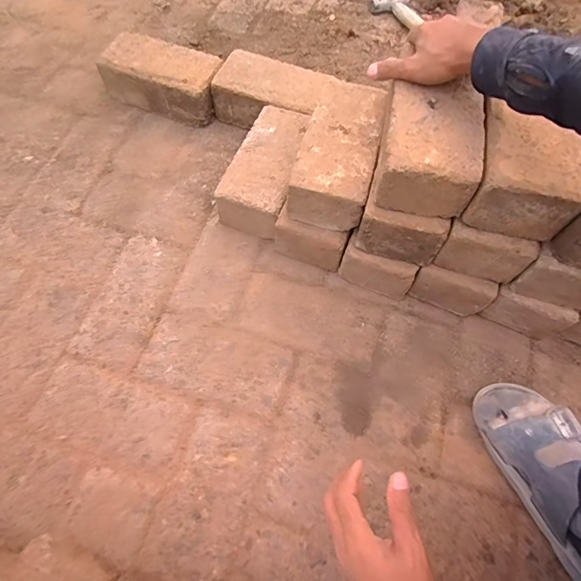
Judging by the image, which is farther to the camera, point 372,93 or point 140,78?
point 140,78

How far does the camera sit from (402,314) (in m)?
0.604

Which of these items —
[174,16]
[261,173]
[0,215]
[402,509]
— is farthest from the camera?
[174,16]

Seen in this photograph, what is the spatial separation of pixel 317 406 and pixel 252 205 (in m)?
0.299

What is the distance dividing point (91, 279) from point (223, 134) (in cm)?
35.2

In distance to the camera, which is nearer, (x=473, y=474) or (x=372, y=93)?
(x=473, y=474)

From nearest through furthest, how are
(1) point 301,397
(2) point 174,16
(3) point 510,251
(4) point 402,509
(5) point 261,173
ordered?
(4) point 402,509 → (3) point 510,251 → (1) point 301,397 → (5) point 261,173 → (2) point 174,16

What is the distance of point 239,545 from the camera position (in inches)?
18.72

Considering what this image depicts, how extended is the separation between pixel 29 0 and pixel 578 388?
132.1 centimetres

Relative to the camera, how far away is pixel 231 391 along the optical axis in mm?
550

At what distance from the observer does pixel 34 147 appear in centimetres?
72.5

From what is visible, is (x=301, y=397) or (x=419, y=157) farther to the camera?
(x=301, y=397)

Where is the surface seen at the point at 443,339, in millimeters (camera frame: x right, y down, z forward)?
(224, 72, 590)

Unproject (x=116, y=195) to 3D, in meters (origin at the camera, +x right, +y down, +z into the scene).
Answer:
(-0.299, -0.163, 0.692)

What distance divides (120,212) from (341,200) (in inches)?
15.38

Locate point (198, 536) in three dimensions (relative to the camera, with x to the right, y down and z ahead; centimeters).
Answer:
(-10.9, 29.1, 47.6)

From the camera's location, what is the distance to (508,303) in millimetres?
544

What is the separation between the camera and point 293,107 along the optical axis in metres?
0.674

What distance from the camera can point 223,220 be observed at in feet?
2.138

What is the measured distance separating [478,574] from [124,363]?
51.6 cm

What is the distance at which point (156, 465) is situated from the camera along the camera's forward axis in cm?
51.0

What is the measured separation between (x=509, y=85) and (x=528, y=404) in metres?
0.377

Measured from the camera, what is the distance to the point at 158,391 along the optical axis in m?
0.547
